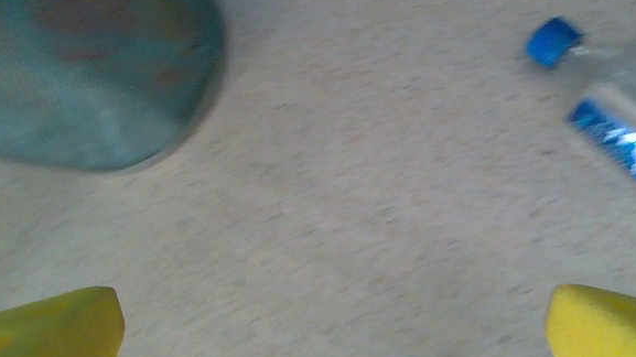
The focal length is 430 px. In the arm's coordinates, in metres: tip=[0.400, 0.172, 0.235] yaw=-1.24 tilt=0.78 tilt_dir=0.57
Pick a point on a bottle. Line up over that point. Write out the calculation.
Bottle: at (624, 110)
Spot straight below the gripper: (405, 285)
Offset right in the image ≈ 0.133 m
Offset up in the image ≈ 0.095 m
Image right, in the arm's axes = (cos(yaw), sin(yaw)) = (cos(-1.24), sin(-1.24)) = (0.325, -0.946)
Image up, in the arm's axes = (-sin(yaw), cos(yaw)) = (0.946, 0.325)
Move = offset right × image right + offset up × image up = 0.133 × (0.325, -0.946) + 0.095 × (0.946, 0.325) = (0.133, -0.095) m
New position = tip + move = (0.400, 0.172) + (0.133, -0.095) = (0.533, 0.077) m
Length of the move = √(0.133² + (-0.095)²) = 0.163 m
Lined up already (within 0.02 m)? 0.163 ≥ 0.02, so no
